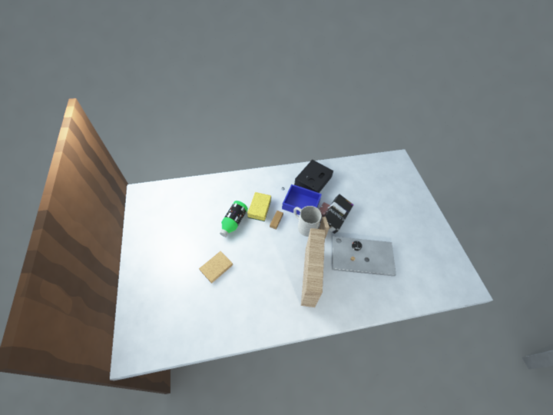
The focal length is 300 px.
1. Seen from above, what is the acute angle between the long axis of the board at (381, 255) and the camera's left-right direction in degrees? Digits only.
5
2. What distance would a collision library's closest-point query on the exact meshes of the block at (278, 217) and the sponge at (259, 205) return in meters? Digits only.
0.028
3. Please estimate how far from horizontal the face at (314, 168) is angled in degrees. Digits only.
0
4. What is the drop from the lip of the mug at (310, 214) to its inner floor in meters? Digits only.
0.089
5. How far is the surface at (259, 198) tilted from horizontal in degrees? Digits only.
0
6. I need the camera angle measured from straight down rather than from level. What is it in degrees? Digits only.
34
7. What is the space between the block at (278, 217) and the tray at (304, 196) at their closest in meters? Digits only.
0.024
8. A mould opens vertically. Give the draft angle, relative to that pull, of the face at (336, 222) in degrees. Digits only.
72
